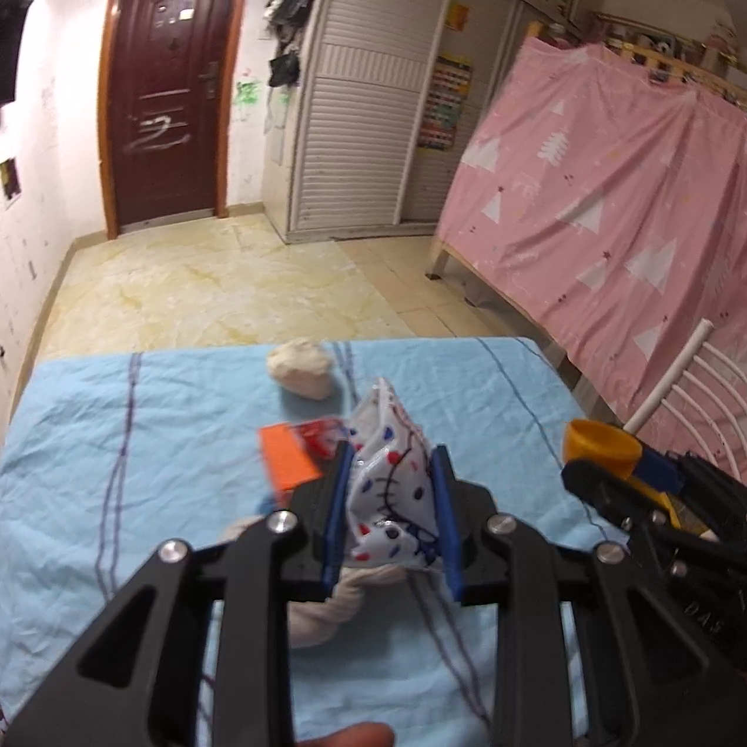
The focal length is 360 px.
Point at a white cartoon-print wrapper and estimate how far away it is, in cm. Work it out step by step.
Location: (390, 499)
Endpoints: (351, 472), (429, 474)
Span in pixels = √((429 - 351)² + (474 - 472)²) = 78 px
Real span ≈ 2.3 cm
Distance = focal length · real span / span in pixels = 360 · 2.3 / 78 = 10.6 cm
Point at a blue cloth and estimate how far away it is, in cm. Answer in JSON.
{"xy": [191, 473], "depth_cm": 22.8}
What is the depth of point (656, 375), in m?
1.09
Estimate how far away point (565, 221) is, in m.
1.30
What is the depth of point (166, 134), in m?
1.61
